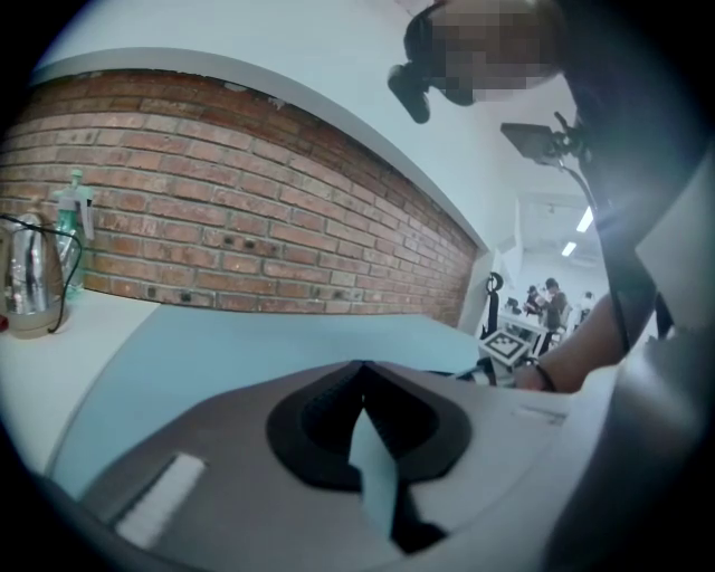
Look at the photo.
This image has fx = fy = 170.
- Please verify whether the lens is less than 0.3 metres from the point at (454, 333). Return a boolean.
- false
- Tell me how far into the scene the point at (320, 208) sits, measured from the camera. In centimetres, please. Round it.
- I'd say 53 centimetres.
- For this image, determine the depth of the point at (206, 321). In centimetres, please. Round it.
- Maybe 34 centimetres.
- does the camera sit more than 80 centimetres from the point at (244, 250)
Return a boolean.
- false
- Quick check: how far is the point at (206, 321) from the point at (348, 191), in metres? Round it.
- ~0.59 metres
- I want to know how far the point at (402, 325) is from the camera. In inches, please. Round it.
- Its depth is about 29 inches.
